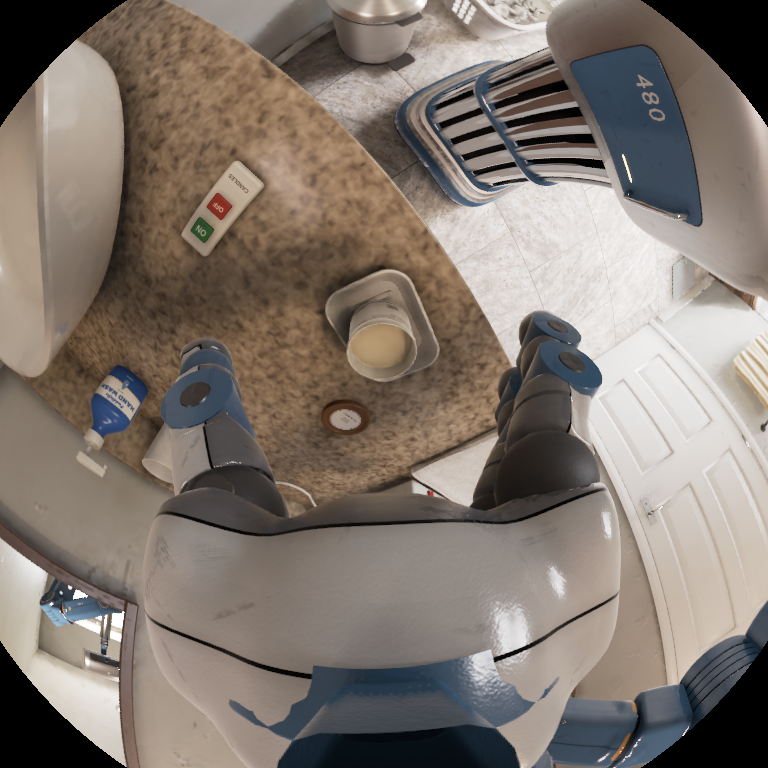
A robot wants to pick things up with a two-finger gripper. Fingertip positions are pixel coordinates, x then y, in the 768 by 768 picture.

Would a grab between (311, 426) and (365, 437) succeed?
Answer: No

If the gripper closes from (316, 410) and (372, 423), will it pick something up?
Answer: Yes

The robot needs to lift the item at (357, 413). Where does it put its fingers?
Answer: [[314, 413], [377, 418]]

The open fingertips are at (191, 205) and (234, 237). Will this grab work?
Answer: Yes

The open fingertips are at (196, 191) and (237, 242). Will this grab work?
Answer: Yes

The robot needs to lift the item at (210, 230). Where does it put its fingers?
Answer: [[201, 191], [242, 229]]

